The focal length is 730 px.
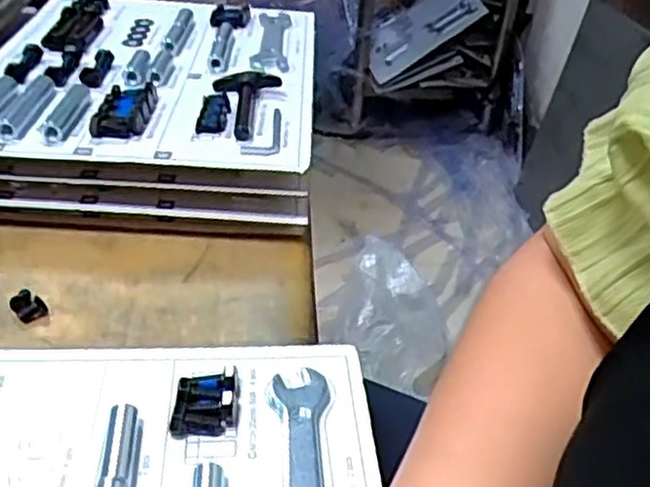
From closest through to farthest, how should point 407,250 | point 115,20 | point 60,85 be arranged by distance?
point 60,85 < point 115,20 < point 407,250

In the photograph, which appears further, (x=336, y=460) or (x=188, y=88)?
(x=188, y=88)

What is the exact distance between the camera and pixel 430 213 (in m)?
2.051

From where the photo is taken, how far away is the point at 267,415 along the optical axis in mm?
415

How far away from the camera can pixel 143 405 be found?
16.11 inches

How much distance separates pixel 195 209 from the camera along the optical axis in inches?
21.74

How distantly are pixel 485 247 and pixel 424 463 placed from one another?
1684 millimetres

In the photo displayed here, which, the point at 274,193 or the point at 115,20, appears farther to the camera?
the point at 115,20

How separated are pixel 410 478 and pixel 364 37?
220.0cm

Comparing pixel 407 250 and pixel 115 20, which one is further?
pixel 407 250

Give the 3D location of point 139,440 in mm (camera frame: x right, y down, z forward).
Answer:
(-97, 104, 390)

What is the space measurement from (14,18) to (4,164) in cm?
38.6

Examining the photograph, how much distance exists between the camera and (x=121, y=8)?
2.620ft

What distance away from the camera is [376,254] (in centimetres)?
156.0

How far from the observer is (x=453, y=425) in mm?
310

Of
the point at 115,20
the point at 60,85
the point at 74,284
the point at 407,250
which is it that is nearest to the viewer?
the point at 74,284

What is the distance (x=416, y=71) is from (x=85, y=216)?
1951mm

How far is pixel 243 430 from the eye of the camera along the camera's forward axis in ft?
1.323

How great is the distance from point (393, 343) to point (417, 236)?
669 mm

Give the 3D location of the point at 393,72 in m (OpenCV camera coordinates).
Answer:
(0.221, -0.553, 2.354)

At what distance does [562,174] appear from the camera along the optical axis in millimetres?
1975

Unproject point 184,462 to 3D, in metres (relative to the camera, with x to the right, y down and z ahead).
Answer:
(-0.073, 0.114, 0.387)

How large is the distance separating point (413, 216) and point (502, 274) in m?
1.724
